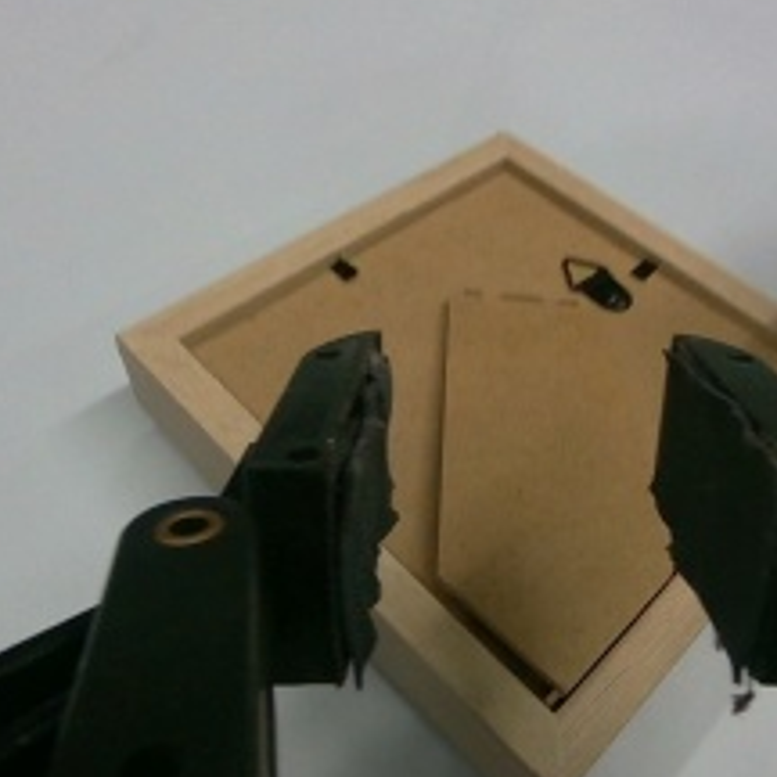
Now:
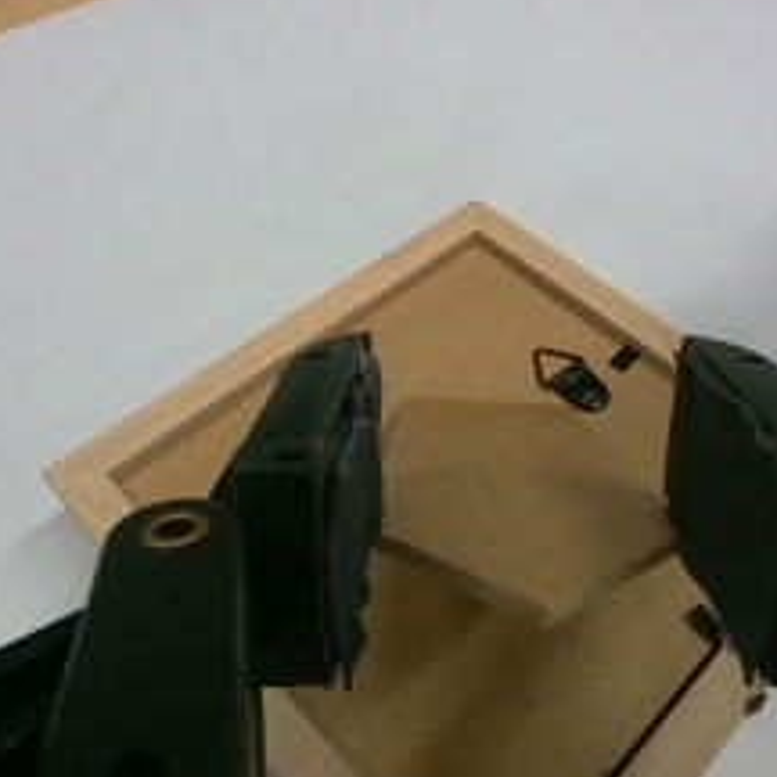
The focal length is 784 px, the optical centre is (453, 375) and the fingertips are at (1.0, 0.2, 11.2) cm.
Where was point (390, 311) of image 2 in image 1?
[429, 220]
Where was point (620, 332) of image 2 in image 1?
[640, 248]
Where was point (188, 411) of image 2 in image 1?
[251, 291]
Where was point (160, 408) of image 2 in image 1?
[225, 286]
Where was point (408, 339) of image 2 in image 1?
[448, 245]
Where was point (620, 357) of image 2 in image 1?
[640, 269]
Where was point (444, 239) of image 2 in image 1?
[476, 162]
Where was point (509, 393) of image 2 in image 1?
[541, 294]
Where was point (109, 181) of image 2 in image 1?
[146, 108]
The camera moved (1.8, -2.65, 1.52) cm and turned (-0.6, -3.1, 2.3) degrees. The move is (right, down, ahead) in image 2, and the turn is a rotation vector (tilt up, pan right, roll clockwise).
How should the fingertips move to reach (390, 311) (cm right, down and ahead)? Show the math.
Same point in image 1: (429, 220)
Lens distortion: small
With the camera's turn undone = (429, 220) rotated by (0.6, 3.1, -2.3) degrees = (465, 212)
Disparity in y = 212 - 311 = -99 px
Pixels from centre = 212 - 375 = -163 px
Depth = (focal length × move down - pixels from centre × move ahead) / disparity = (784 × (-2.65) - (-163) × 1.52) / (-99) = (-2077.6 - (-247.76)) / (-99) = -1829.84 / (-99) = 18.5 cm
Right of the camera = (x - centre x) × depth / focal length = (390 - 453) × 18.5 / 784 = -1.5 cm
Down from the camera = (y - centre y) × depth / focal length = (311 - 375) × 18.5 / 784 = -1.5 cm
Offset = (right, down, depth) - fingertips = (-1.5, -1.5, 18.5) - (1.0, 0.2, 11.2) = (-2.5, -1.7, 7.3) cm
Would the fingertips close on that exact spot? no
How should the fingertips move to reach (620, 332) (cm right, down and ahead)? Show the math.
Same point in image 1: (640, 248)
Lens distortion: small
With the camera's turn undone = (640, 248) rotated by (0.6, 3.1, -2.3) degrees = (680, 229)
Disparity in y = 229 - 332 = -103 px
Pixels from centre = 229 - 375 = -146 px
Depth = (focal length × move down - pixels from centre × move ahead) / disparity = (784 × (-2.65) - (-146) × 1.52) / (-103) = (-2077.6 - (-221.92)) / (-103) = -1855.68 / (-103) = 18.0 cm
Right of the camera = (x - centre x) × depth / focal length = (620 - 453) × 18.0 / 784 = 3.8 cm
Down from the camera = (y - centre y) × depth / focal length = (332 - 375) × 18.0 / 784 = -1.0 cm
Offset = (right, down, depth) - fingertips = (3.8, -1.0, 18.0) - (1.0, 0.2, 11.2) = (2.8, -1.2, 6.8) cm
Would the fingertips close on that exact spot? no
